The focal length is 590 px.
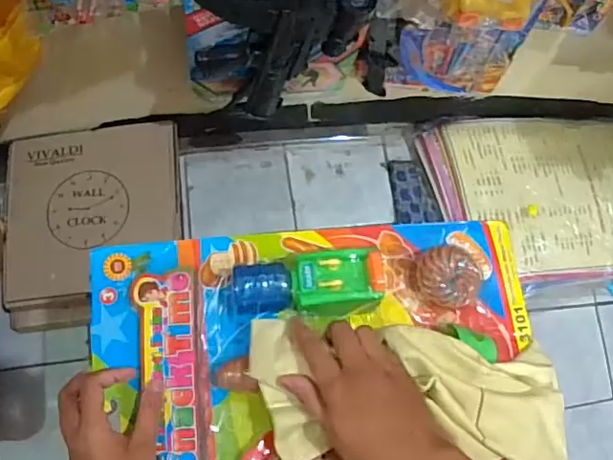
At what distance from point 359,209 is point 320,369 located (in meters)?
0.76

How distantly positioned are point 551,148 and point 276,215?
590 mm

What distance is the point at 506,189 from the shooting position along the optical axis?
1.13 meters

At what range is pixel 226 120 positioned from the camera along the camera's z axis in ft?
3.64

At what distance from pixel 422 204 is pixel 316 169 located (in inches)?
8.59

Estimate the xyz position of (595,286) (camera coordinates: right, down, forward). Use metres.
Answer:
(0.590, 0.092, 1.099)

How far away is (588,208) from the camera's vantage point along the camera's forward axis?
3.661 feet

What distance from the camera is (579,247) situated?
1.09 m

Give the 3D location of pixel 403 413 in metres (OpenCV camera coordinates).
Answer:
(0.064, 0.119, 0.369)

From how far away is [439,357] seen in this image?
17.06 inches

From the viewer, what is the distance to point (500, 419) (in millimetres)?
417

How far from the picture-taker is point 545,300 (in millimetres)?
1070

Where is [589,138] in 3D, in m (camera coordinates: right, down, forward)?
(0.611, -0.225, 1.175)

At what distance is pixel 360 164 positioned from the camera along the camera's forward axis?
117.1cm

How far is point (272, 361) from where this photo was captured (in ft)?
1.42
